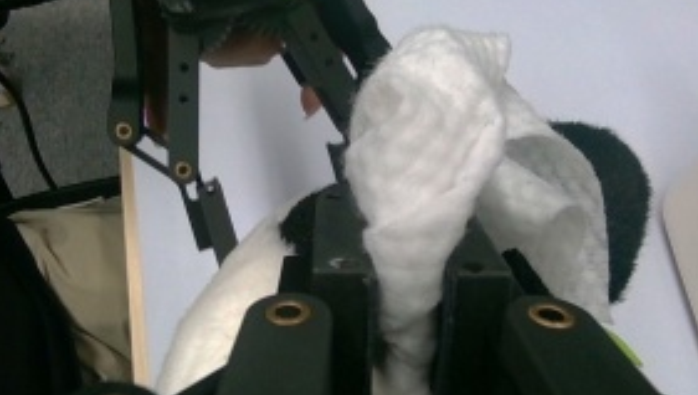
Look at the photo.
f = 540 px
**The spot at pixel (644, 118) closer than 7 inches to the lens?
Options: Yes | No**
No

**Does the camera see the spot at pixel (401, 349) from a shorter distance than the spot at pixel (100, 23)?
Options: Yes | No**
Yes

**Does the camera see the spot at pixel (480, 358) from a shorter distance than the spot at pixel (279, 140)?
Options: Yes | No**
Yes

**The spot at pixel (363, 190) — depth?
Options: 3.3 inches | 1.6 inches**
3.3 inches

